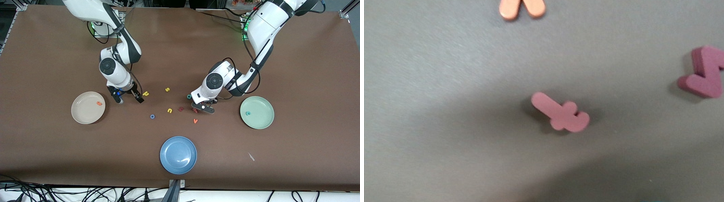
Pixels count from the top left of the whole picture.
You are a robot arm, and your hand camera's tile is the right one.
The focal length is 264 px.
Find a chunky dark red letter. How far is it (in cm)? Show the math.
Position in the image: (707, 71)
Edge pixels: (696, 94), (718, 48)
Apparent size = √((718 - 696)² + (94 - 48)²) = 51 px
True size ≈ 2.7 cm
Distance = focal length × true size / apparent size = 264 × 2.7 / 51 = 14.0 cm
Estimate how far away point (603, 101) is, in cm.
14.9
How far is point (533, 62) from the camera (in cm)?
14.4
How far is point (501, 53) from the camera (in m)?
0.142
